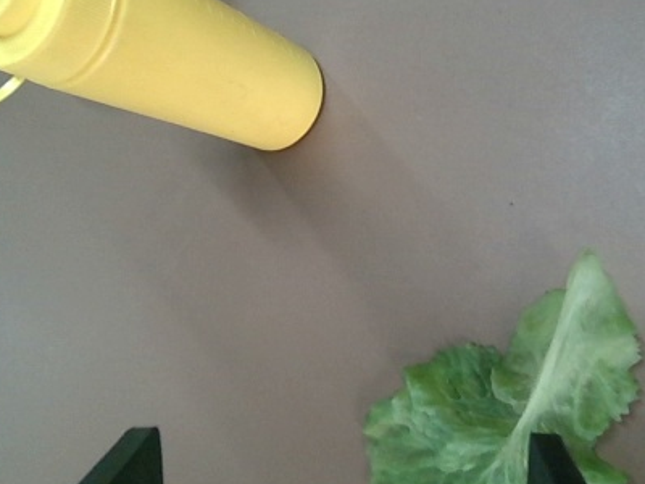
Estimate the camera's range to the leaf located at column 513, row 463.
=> ~10.6 inches
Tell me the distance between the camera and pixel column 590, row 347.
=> ~9.8 inches
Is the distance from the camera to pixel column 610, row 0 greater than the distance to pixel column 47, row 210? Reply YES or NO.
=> NO
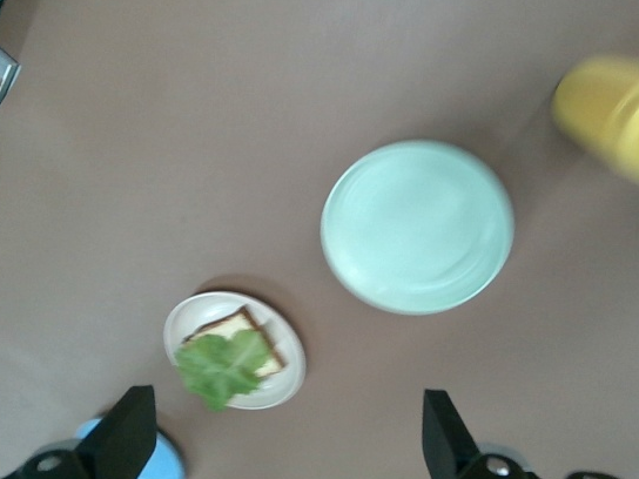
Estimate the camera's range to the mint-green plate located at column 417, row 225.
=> ~19.9 inches
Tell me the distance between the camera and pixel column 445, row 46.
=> ~16.7 inches
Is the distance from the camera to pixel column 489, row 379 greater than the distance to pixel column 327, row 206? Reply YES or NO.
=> YES
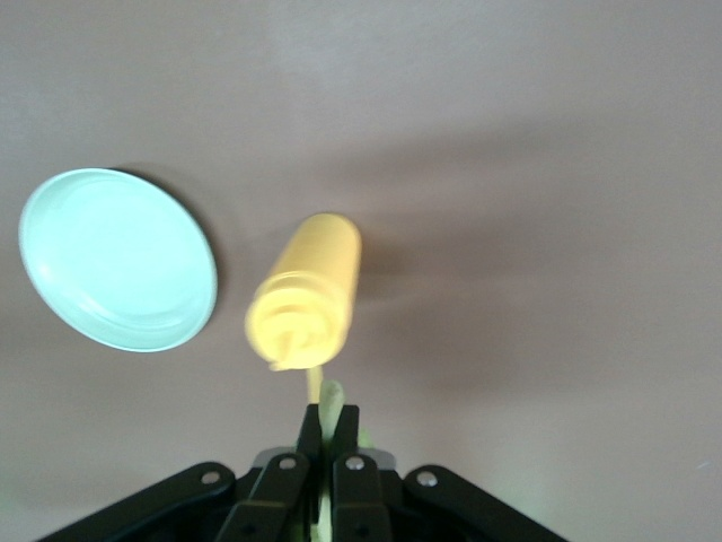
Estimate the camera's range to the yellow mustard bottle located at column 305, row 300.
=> ~10.7 inches
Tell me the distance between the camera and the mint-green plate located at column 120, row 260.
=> ~18.0 inches
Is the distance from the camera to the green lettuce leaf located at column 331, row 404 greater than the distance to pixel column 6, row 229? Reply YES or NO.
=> NO
